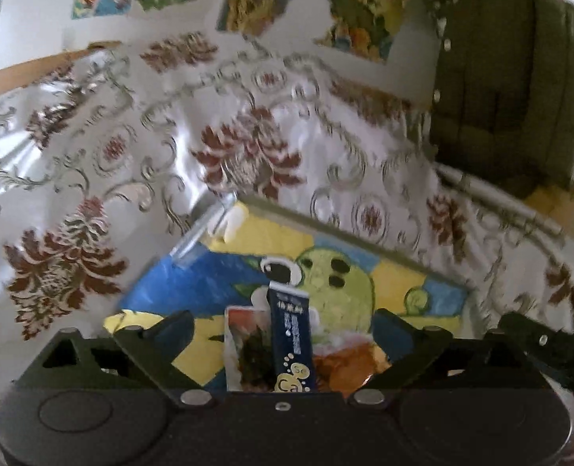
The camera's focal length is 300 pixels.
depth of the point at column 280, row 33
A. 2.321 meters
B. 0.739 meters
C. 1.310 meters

B

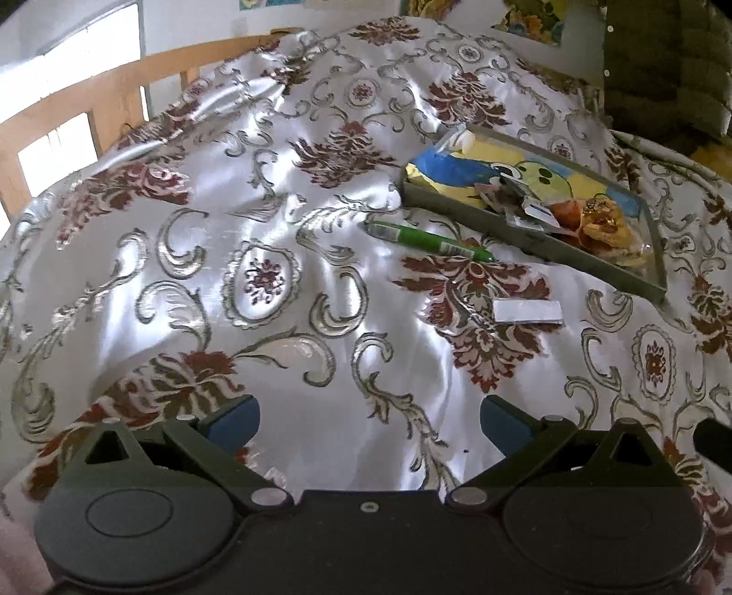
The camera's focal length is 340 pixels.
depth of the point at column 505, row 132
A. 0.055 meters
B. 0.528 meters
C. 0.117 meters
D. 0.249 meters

B

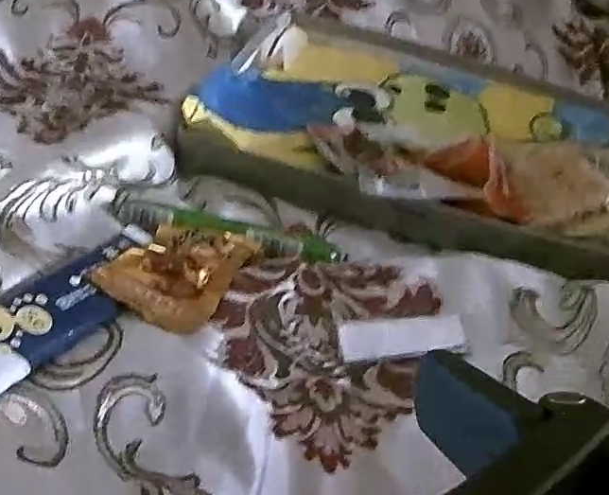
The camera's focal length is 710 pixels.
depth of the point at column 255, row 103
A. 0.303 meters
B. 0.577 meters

B

